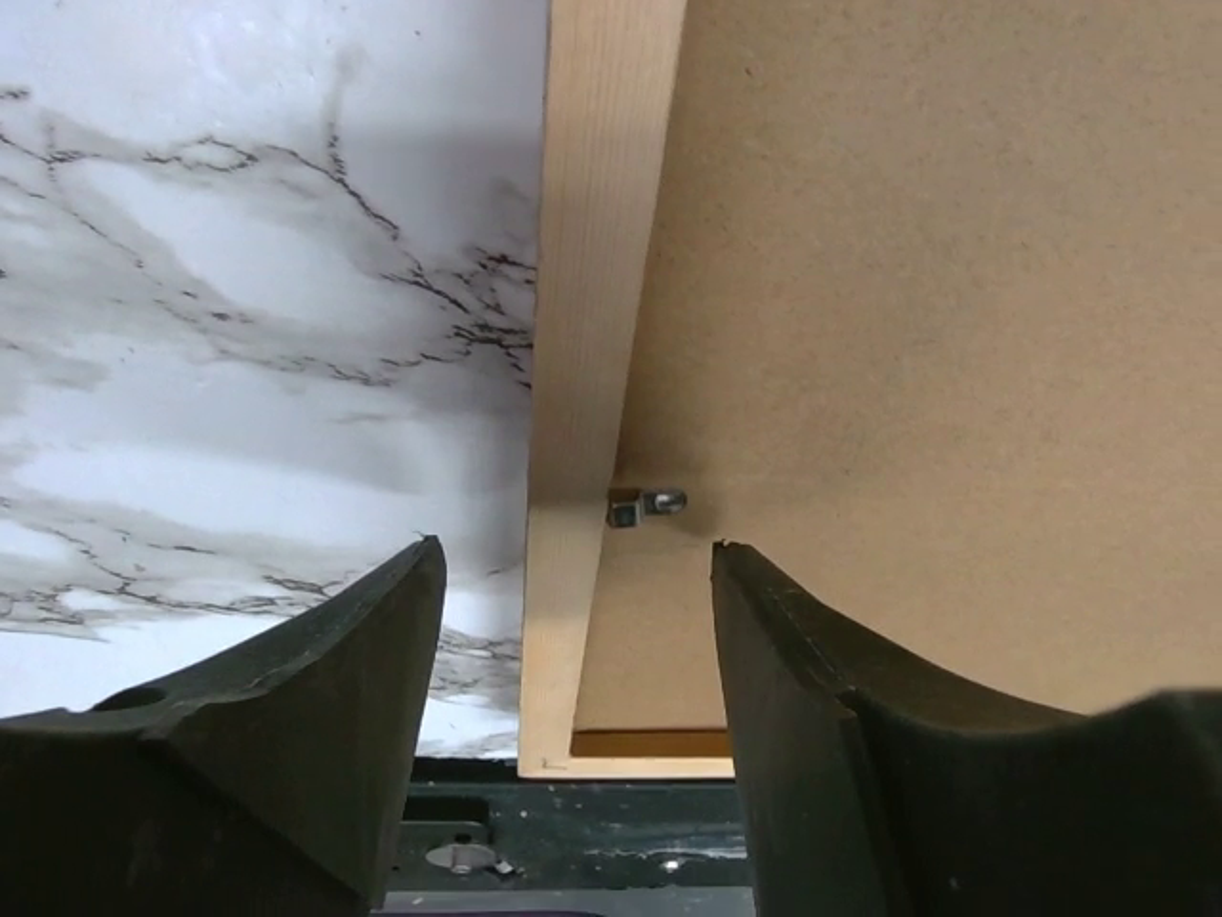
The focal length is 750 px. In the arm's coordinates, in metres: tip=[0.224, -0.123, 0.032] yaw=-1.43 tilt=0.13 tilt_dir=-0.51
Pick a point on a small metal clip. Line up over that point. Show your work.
Small metal clip: at (631, 507)
Spot straight below the gripper: (582, 542)
Gap right in the image: about 0.010 m
Gap up in the image: about 0.003 m
Image right, in the arm's axes = (cos(yaw), sin(yaw)) = (cos(-1.43), sin(-1.43)) = (0.140, -0.990)
Image up, in the arm's axes = (-sin(yaw), cos(yaw)) = (0.990, 0.140)
Move = gap right * image right + gap up * image up = 0.010 * (0.140, -0.990) + 0.003 * (0.990, 0.140) = (0.004, -0.009) m
New position = tip + move = (0.224, -0.123) + (0.004, -0.009) = (0.228, -0.132) m
Distance to move = sqrt(0.004^2 + (-0.009)^2) = 0.010 m
Lined up before the move (within 0.02 m)? 0.010 < 0.02, so yes
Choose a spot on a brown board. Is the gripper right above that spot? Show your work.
Brown board: at (927, 377)
Spot straight below the gripper: (582, 542)
Gap right in the image: about 0.066 m
Gap up in the image: about 0.032 m
Image right, in the arm's axes = (cos(yaw), sin(yaw)) = (cos(-1.43), sin(-1.43)) = (0.140, -0.990)
Image up, in the arm's axes = (-sin(yaw), cos(yaw)) = (0.990, 0.140)
Move = gap right * image right + gap up * image up = 0.066 * (0.140, -0.990) + 0.032 * (0.990, 0.140) = (0.041, -0.061) m
New position = tip + move = (0.224, -0.123) + (0.041, -0.061) = (0.265, -0.184) m
Distance to move = sqrt(0.041^2 + (-0.061)^2) = 0.073 m
Lined up (within 0.02 m)? 0.073 >= 0.02, so no
